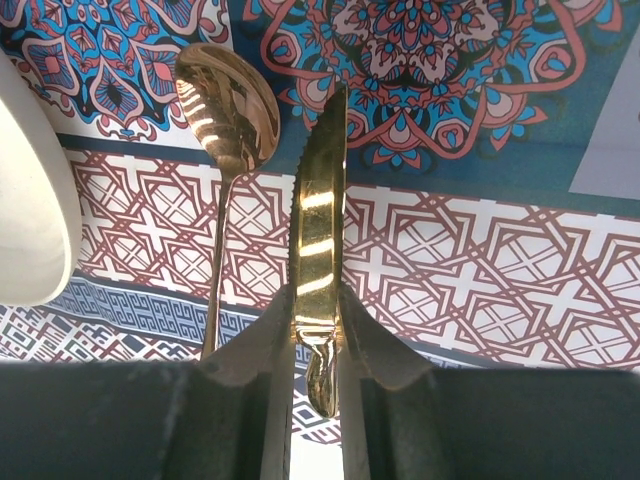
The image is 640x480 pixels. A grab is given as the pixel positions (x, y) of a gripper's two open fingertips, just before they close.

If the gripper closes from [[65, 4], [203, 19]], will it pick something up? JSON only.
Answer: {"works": false, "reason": "finger_hits_object"}

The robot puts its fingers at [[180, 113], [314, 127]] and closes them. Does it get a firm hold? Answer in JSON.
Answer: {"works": true}

